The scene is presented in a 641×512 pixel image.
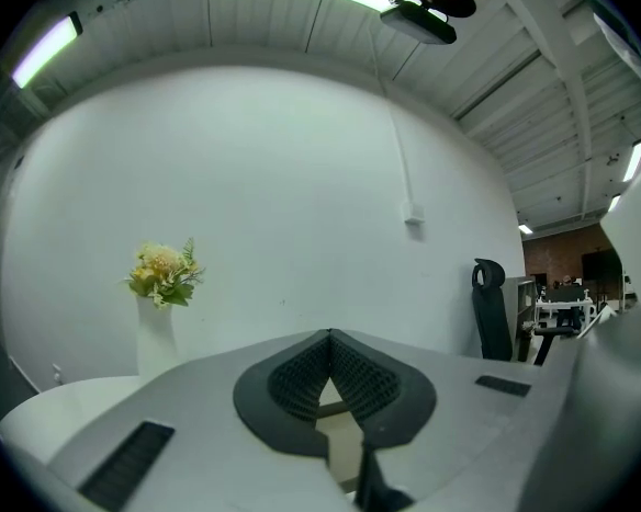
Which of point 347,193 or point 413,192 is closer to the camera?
point 347,193

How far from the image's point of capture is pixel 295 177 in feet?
1.825

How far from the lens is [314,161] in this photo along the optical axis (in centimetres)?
58.3

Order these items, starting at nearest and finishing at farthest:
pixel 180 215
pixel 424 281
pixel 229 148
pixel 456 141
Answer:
pixel 180 215, pixel 229 148, pixel 424 281, pixel 456 141

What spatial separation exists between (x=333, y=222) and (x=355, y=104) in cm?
73.1

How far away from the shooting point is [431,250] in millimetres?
675

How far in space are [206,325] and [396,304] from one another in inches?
25.84

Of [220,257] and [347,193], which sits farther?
[347,193]

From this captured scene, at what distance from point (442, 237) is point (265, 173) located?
852 millimetres

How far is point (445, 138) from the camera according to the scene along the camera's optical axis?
35.04 inches

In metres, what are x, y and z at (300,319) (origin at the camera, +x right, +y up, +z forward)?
(-0.064, -0.200, 0.500)

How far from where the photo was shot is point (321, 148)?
0.597 m

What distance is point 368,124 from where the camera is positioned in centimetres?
68.9

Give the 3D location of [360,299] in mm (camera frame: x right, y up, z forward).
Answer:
(139, -154, 557)

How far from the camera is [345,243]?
570 millimetres

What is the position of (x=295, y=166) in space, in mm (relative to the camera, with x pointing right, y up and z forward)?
(-94, 332, 561)

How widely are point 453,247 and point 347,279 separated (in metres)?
0.645

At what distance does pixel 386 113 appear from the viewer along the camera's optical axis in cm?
74.9

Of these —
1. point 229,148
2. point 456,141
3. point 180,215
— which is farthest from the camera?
point 456,141

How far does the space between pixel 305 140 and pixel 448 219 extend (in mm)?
814

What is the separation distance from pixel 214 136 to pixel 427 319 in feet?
3.810

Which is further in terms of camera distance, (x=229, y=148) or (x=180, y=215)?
(x=229, y=148)

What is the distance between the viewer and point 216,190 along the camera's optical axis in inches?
18.96
